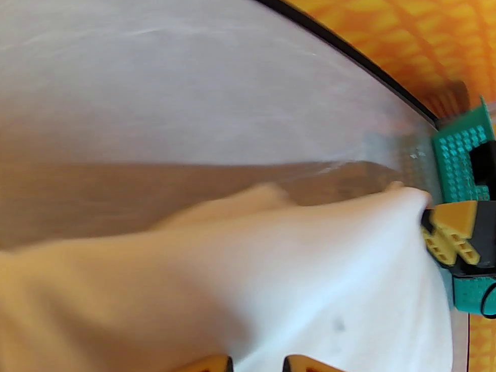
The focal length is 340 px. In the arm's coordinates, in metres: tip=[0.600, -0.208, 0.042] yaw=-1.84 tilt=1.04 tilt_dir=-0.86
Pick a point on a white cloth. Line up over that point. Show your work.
White cloth: pixel (341, 285)
Going straight down, the gripper lands at: (217, 345)
Error right in the image ~ 0.073 m
Error up in the image ~ 0.020 m
Image right, in the arm's axes = (cos(yaw), sin(yaw)) = (cos(-1.84), sin(-1.84)) = (-0.266, -0.964)
Image up, in the arm's axes = (-sin(yaw), cos(yaw)) = (0.964, -0.266)
Move = error right * image right + error up * image up = 0.073 * (-0.266, -0.964) + 0.020 * (0.964, -0.266) = (0.000, -0.076) m
Target = tip + move = (0.600, -0.208) + (0.000, -0.076) = (0.600, -0.284) m
Distance to move = sqrt(0.000**2 + (-0.076)**2) = 0.076 m
Lined up already (within 0.02 m)? 0.076 >= 0.02, so no
